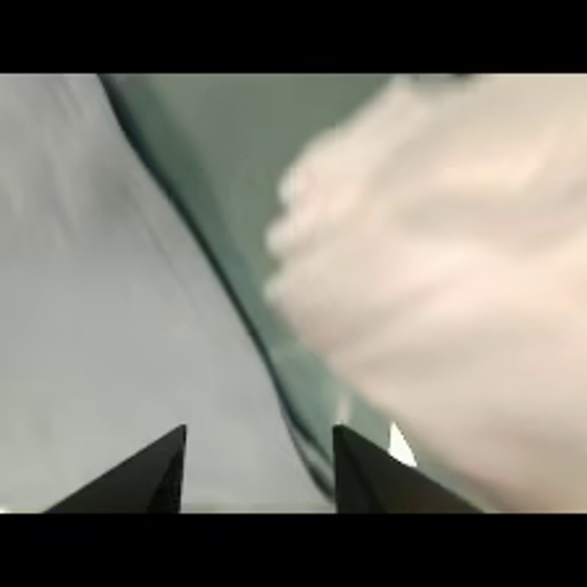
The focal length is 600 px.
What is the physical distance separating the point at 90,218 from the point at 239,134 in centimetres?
8.4

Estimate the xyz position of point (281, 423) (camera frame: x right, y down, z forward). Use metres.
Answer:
(0.011, 0.041, 0.251)

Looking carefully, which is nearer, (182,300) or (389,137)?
(389,137)

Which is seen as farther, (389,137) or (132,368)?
(132,368)

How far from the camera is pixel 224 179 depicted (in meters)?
0.207

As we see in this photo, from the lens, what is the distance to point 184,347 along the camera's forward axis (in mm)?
257

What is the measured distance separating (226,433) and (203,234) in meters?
0.096

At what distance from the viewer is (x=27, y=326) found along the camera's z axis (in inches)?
11.98

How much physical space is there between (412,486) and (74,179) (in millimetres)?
177

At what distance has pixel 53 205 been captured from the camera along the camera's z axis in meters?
0.255

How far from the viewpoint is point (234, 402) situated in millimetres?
259

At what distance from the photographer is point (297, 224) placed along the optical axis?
201 mm

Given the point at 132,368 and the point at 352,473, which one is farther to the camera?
the point at 132,368

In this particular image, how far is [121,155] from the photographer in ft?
0.736

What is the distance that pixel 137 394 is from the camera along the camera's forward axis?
0.949ft

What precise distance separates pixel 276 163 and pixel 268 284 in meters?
0.045

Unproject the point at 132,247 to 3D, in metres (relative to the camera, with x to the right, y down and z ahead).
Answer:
(-0.050, -0.032, 0.244)

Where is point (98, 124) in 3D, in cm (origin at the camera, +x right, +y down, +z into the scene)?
(-5.8, -7.5, 22.3)

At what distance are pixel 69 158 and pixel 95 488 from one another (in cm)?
14.7

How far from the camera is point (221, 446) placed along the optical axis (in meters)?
0.278

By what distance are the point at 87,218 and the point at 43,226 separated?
0.094 feet
